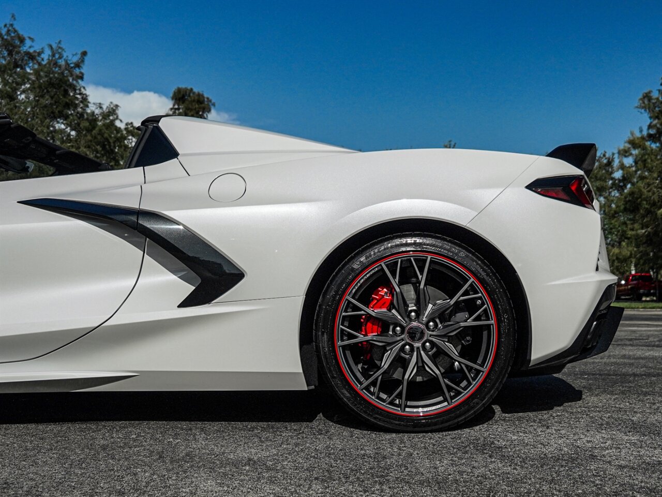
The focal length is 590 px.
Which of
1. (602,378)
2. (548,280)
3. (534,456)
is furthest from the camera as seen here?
(602,378)

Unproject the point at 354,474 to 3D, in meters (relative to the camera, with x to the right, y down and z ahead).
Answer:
(0.07, 0.67, 1.73)

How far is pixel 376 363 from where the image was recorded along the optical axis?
2258 mm

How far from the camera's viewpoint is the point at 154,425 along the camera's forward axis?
7.66 ft

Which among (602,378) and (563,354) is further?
(602,378)

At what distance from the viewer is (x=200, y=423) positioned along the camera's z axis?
7.77 ft

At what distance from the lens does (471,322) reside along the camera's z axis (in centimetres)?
220

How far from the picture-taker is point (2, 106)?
22688 mm

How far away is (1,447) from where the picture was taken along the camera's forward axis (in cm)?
207

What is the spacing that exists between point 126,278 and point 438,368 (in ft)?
4.01

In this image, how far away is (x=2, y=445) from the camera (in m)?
2.10

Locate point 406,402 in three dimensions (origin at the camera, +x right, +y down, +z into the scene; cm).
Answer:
(28, 57, 219)

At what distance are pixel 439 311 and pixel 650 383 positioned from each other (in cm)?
162

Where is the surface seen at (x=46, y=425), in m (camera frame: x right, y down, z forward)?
(-1.15, 0.72, 2.37)

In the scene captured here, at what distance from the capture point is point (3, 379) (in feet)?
7.24

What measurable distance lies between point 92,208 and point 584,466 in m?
1.94

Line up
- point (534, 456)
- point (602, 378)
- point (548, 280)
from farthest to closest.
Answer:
point (602, 378) → point (548, 280) → point (534, 456)

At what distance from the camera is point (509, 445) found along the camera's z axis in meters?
2.00

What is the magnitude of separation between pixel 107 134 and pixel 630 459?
23.6 m

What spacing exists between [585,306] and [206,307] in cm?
143

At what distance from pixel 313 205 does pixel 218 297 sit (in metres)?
0.50

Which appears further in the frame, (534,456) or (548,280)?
(548,280)
